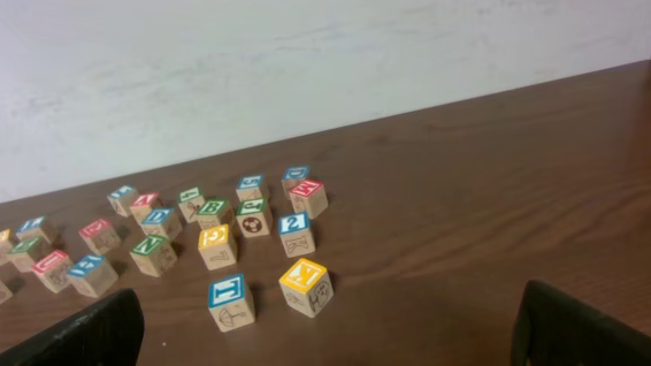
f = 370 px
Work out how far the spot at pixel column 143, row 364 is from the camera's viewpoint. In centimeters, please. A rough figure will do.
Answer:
About 30 centimeters.
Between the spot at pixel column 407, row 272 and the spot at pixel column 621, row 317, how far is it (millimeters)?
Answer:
Around 148 millimeters.
